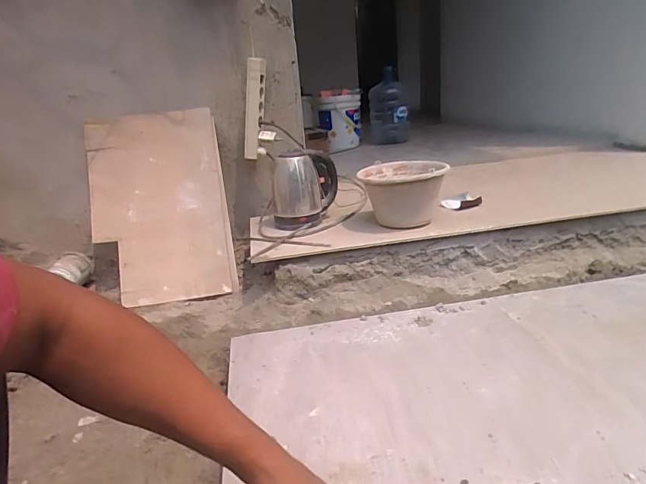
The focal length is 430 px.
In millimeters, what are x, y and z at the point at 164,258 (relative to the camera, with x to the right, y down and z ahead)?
(-466, 48, 1252)

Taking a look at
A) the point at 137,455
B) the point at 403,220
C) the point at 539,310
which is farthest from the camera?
the point at 403,220

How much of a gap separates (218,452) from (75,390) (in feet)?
0.426

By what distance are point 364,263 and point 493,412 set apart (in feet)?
1.781

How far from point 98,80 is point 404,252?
99.6 centimetres

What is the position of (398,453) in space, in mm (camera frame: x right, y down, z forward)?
(106, 301, 617)

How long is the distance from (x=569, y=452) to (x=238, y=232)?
1148 mm

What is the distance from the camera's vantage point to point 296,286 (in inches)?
44.12

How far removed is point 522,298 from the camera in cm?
100.0

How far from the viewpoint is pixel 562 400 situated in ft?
2.258

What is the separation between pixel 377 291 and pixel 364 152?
1.645m

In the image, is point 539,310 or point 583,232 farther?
point 583,232

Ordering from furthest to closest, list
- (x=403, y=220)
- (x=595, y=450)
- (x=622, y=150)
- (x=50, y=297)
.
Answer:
1. (x=622, y=150)
2. (x=403, y=220)
3. (x=595, y=450)
4. (x=50, y=297)

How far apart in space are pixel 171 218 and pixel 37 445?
0.686 meters

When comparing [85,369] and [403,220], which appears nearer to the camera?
[85,369]

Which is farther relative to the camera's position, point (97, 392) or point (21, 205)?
point (21, 205)

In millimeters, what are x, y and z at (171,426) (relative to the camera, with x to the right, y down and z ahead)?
(-129, 156, 361)

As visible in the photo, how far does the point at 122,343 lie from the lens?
34.3 cm

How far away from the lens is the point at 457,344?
2.803 feet

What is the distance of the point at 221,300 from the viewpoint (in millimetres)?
1239

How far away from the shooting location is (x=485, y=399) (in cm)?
70.7

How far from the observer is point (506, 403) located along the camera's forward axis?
2.275 ft

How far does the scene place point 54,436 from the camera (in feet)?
2.531
